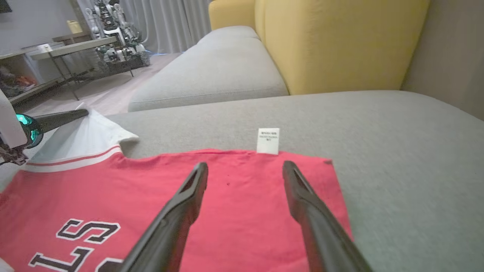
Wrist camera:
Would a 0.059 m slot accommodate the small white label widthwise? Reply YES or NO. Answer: YES
